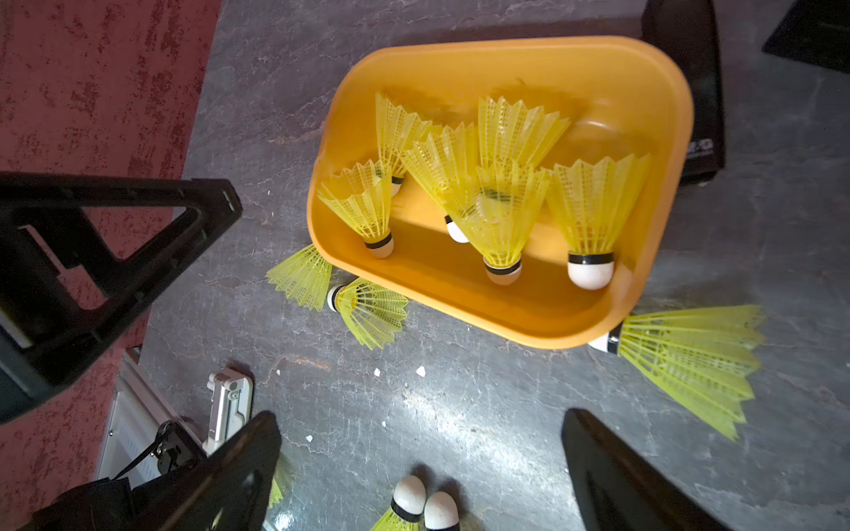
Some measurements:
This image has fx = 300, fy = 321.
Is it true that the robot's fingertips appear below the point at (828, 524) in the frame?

no

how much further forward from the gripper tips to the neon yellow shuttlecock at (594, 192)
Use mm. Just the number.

106

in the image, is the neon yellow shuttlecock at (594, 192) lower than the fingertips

no

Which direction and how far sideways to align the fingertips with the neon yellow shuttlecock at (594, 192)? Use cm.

9.8 to the right

